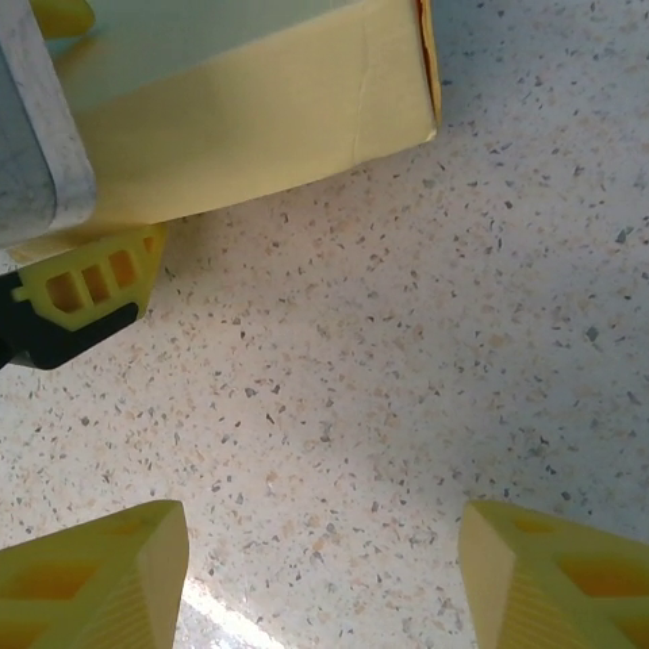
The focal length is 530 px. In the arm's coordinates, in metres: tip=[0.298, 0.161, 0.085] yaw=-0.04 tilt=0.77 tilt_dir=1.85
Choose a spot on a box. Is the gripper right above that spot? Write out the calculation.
Box: at (211, 104)
Spot straight below the gripper: (394, 503)
Offset right in the picture ≈ -0.031 m
Offset up in the picture ≈ 0.102 m
Picture right, in the arm's axes = (cos(yaw), sin(yaw)) = (cos(-0.04), sin(-0.04)) = (0.999, -0.040)
Picture up, in the arm's axes = (-sin(yaw), cos(yaw)) = (0.040, 0.999)
Move = offset right · picture right + offset up · picture up = -0.031 · (0.999, -0.040) + 0.102 · (0.040, 0.999) = (-0.027, 0.103) m
Goal = tip + move = (0.298, 0.161) + (-0.027, 0.103) = (0.271, 0.264) m
Distance to move = √((-0.027)² + 0.103²) = 0.106 m
Lined up (within 0.02 m)? 0.106 ≥ 0.02, so no
